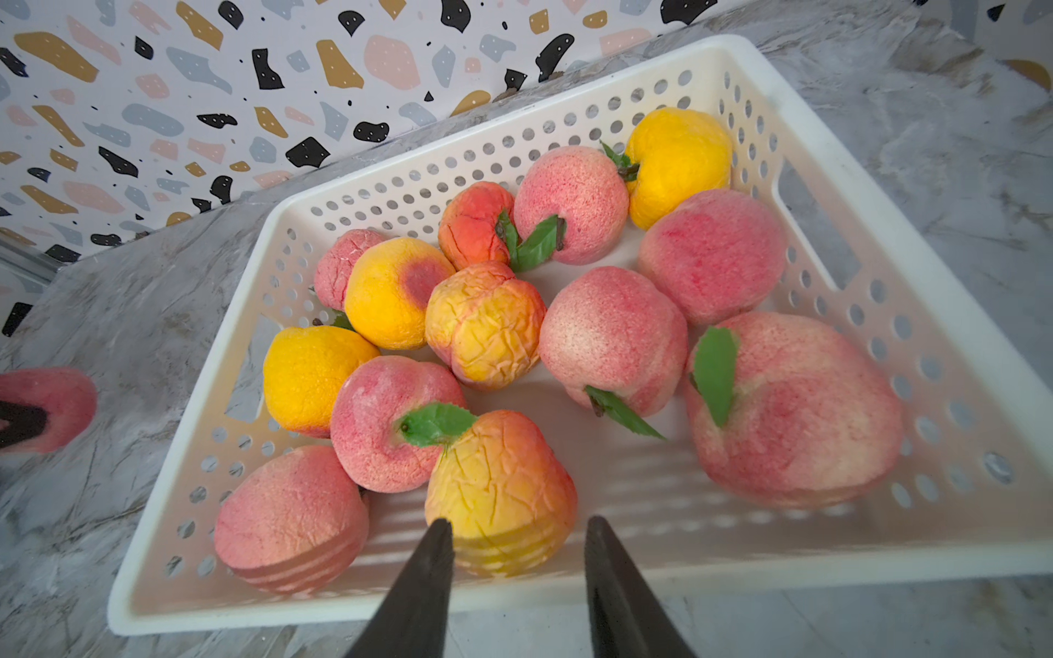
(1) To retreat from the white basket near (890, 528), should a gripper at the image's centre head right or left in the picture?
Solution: Left.
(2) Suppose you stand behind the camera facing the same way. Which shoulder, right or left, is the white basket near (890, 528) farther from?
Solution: Left.
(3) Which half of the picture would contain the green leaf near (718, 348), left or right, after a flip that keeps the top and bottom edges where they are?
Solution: Left.
